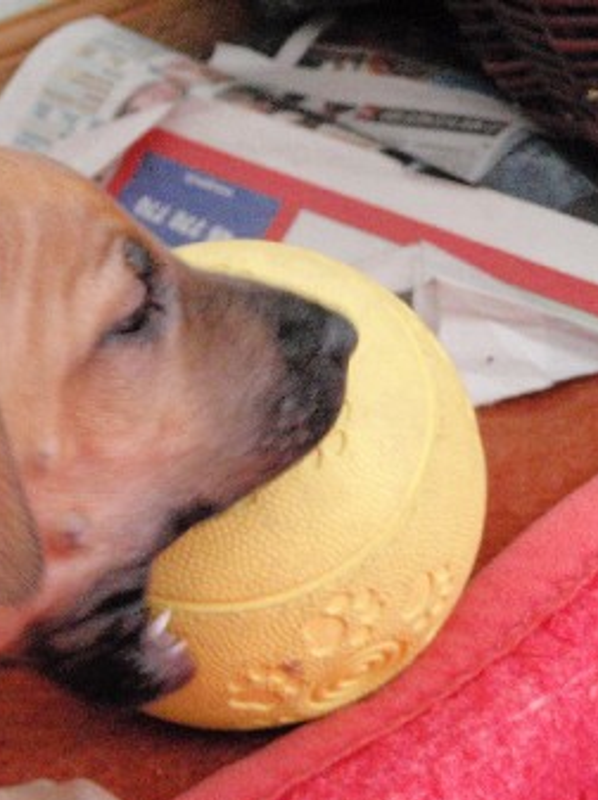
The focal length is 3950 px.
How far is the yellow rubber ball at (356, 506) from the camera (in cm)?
91.1
